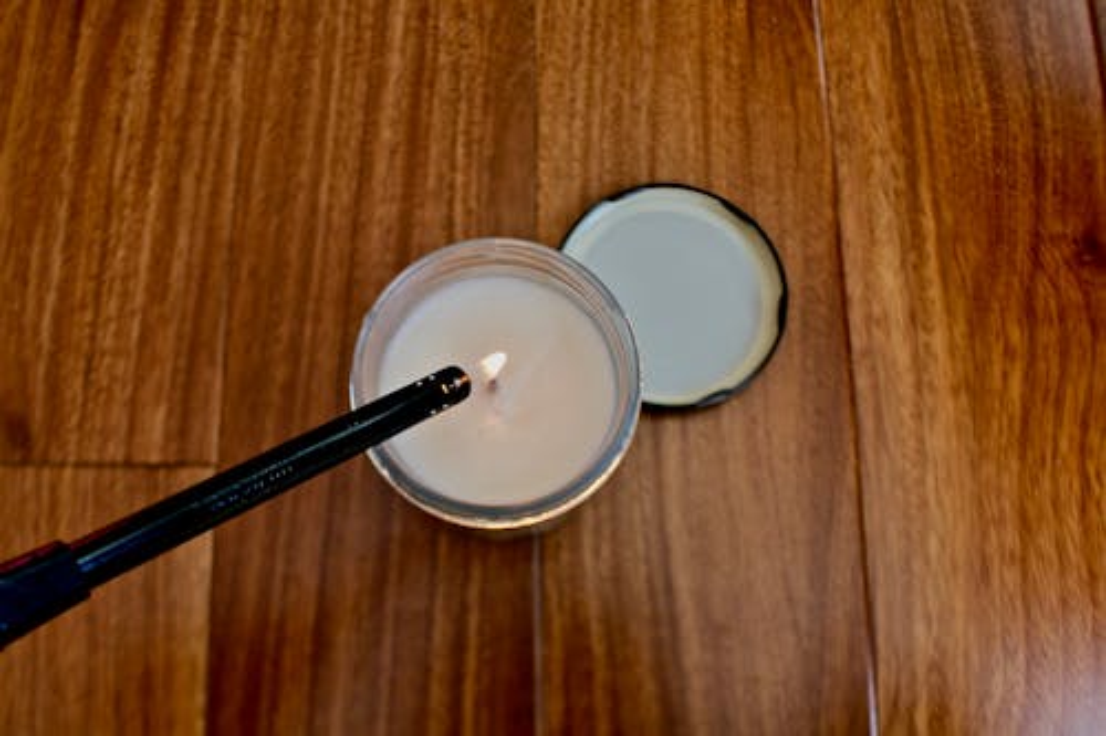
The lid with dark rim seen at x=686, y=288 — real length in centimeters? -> 6.4 centimetres
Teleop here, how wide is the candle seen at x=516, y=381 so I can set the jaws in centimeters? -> 7.3 centimetres
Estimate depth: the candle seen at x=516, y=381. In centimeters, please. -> 43.9 centimetres
